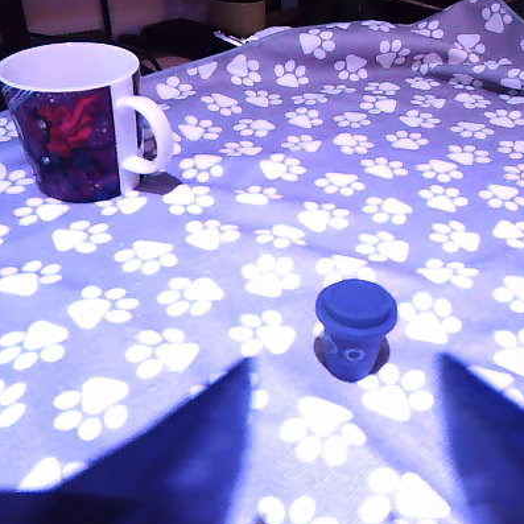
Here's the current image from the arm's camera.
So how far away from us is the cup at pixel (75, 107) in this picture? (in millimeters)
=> 344 mm
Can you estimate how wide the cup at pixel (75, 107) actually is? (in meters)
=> 0.077 m
